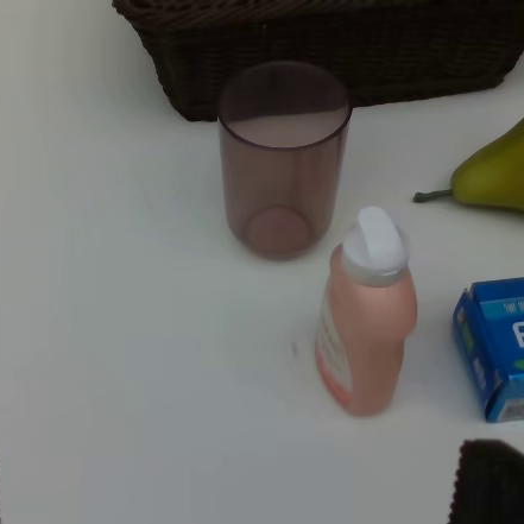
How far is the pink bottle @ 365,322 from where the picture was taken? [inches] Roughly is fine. 10 inches
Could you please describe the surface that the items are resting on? A plain, smooth white surface
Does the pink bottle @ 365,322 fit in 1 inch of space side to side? No
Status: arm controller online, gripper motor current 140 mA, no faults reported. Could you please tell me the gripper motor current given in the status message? The gripper motor current is 140 mA.
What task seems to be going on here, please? Possibly picking up or arranging tabletop items
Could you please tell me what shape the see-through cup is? Roughly cylindrical, open at the top
